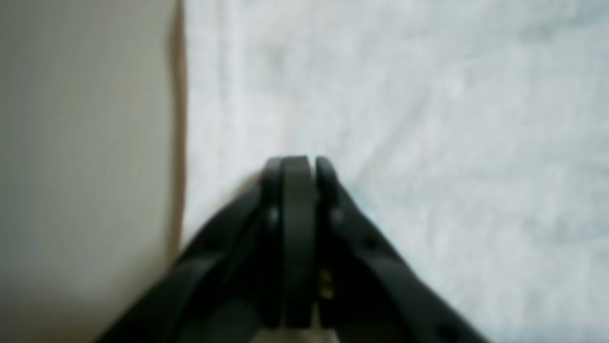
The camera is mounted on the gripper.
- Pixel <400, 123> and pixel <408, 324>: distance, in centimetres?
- About 7.8cm
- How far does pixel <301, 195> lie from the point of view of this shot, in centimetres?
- About 10.2cm
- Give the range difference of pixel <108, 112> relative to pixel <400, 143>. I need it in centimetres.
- About 2.2cm
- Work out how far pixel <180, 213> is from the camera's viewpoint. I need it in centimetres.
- About 13.9cm
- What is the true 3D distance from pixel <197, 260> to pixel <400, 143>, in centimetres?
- About 7.6cm
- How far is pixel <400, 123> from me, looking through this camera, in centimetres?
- About 12.9cm
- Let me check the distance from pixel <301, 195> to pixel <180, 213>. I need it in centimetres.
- About 5.7cm
